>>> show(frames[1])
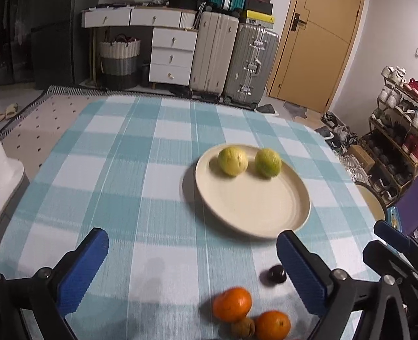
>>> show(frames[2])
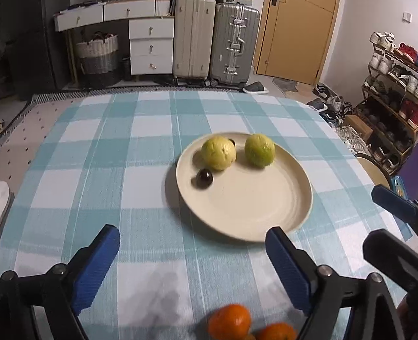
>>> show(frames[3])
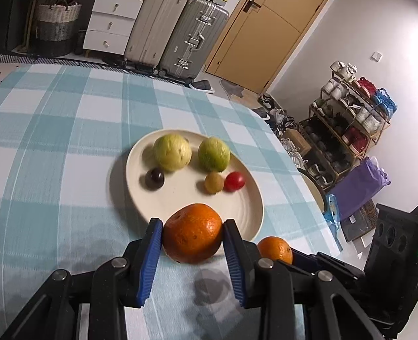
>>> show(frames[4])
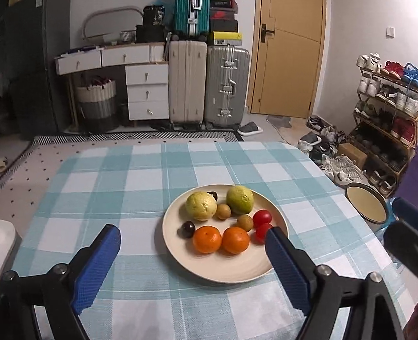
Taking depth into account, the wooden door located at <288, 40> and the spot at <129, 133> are 2225 mm apart.
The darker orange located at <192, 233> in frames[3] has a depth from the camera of 117 mm.
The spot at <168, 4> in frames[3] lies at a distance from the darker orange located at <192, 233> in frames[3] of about 1905 mm.
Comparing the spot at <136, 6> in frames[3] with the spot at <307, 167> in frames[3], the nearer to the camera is the spot at <136, 6> in frames[3].
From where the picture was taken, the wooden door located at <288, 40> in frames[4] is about 2041 mm away.
